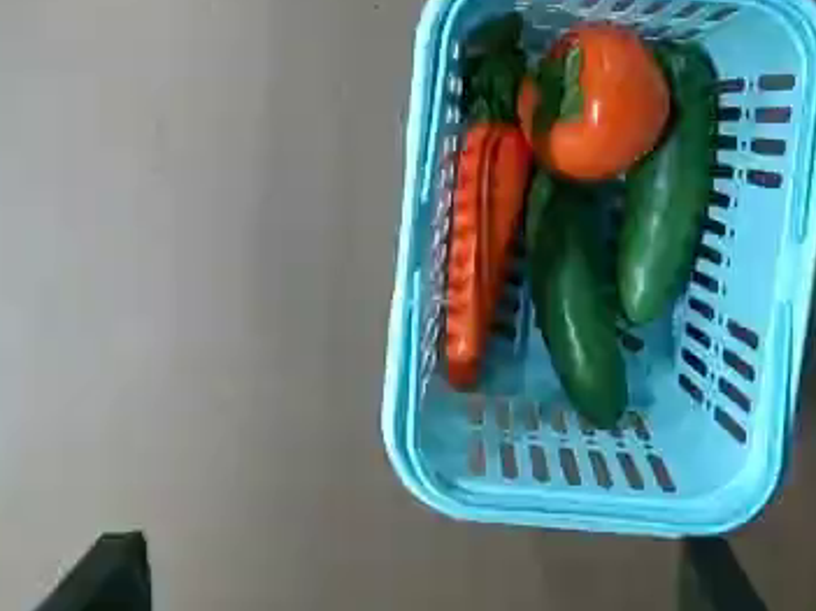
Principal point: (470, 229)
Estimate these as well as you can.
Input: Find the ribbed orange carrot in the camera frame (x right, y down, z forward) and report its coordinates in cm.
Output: [0.2, 1.4, 53.8]
